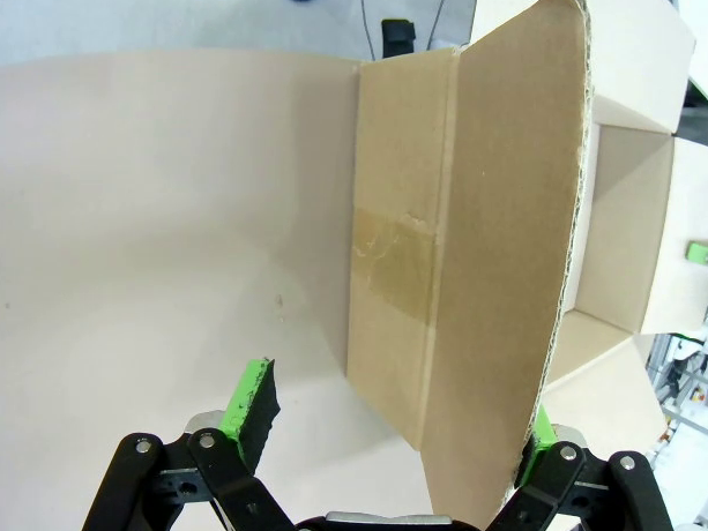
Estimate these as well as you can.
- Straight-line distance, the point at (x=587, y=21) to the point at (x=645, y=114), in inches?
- About 11.2 in, straight-line.
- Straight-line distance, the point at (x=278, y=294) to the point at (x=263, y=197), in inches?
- About 2.8 in, straight-line.
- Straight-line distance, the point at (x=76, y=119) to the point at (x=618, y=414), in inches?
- About 20.7 in, straight-line.
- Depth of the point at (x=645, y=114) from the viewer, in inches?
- 11.3 in or so.
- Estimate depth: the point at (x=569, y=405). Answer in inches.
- It's about 13.3 in away.
